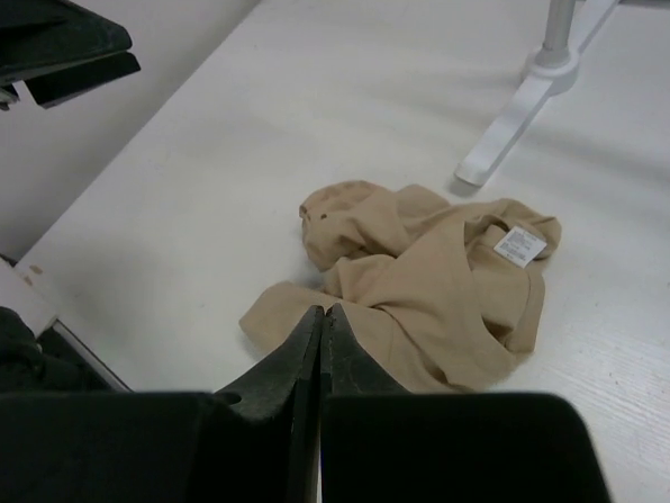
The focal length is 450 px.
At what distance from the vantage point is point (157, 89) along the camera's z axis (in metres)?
0.760

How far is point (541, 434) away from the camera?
3.1 cm

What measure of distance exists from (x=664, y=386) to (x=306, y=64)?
1.944 feet

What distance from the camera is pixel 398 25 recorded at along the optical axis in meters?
0.651

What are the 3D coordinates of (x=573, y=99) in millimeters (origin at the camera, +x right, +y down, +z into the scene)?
(269, -171, 493)

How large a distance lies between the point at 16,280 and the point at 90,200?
0.492ft

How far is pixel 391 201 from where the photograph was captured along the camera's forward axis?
1.222 ft

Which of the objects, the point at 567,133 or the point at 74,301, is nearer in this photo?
the point at 567,133

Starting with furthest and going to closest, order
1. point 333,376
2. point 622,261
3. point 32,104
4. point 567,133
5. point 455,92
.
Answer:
point 32,104 > point 455,92 > point 567,133 > point 622,261 > point 333,376

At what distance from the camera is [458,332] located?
1.075 ft

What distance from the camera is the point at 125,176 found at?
26.43 inches

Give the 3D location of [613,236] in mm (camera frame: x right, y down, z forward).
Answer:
(258, -13, 404)

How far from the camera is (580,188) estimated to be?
438mm

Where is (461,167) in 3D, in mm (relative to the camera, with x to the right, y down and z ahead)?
(134, -89, 469)

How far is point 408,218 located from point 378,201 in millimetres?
29

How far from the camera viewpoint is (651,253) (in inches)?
15.21

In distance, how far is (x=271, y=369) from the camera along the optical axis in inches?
3.61

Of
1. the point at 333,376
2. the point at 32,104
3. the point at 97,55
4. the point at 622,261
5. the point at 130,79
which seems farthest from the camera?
the point at 130,79

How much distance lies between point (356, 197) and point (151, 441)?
0.420 metres

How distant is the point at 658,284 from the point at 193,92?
26.74 inches

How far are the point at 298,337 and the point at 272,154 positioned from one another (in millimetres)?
509

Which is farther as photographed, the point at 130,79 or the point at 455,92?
the point at 130,79
